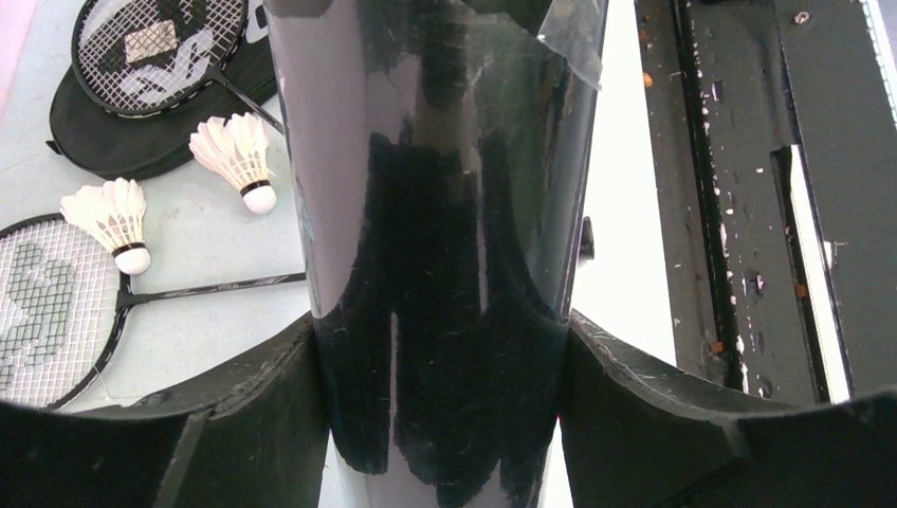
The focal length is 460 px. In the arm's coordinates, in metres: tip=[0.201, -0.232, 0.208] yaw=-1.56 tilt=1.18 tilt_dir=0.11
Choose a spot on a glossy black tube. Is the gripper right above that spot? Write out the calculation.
Glossy black tube: at (437, 108)
Where the gripper would land: (446, 309)
Offset right in the image: about 0.020 m
Offset up in the image: about 0.016 m
Image right, in the arm's axes = (cos(yaw), sin(yaw)) = (cos(-1.56), sin(-1.56)) = (0.011, -1.000)
Image up, in the arm's axes = (-sin(yaw), cos(yaw)) = (1.000, 0.011)
Move = offset right * image right + offset up * image up = 0.020 * (0.011, -1.000) + 0.016 * (1.000, 0.011) = (0.016, -0.020) m
Target = tip + move = (0.201, -0.232) + (0.016, -0.020) = (0.217, -0.252) m
Length of the move = sqrt(0.016^2 + (-0.020)^2) = 0.026 m
Lined up (within 0.02 m)? 0.026 >= 0.02, so no
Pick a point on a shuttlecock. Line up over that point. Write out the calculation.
Shuttlecock: at (104, 209)
Where the gripper would land: (446, 309)
Offset right in the image: about -0.348 m
Offset up in the image: about 0.128 m
Image right, in the arm's axes = (cos(yaw), sin(yaw)) = (cos(-1.56), sin(-1.56)) = (0.011, -1.000)
Image up, in the arm's axes = (-sin(yaw), cos(yaw)) = (1.000, 0.011)
Move = offset right * image right + offset up * image up = -0.348 * (0.011, -1.000) + 0.128 * (1.000, 0.011) = (0.124, 0.349) m
Target = tip + move = (0.201, -0.232) + (0.124, 0.349) = (0.325, 0.117) m
Length of the move = sqrt(0.124^2 + 0.349^2) = 0.370 m
Lined up to begin with (within 0.02 m)? 0.370 >= 0.02, so no
